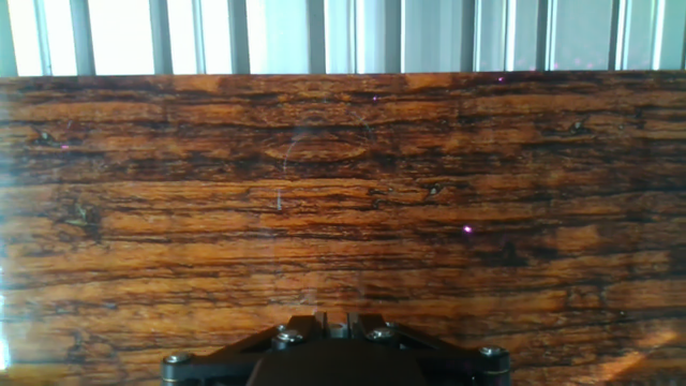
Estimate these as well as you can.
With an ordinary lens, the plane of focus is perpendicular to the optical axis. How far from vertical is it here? 80 degrees.
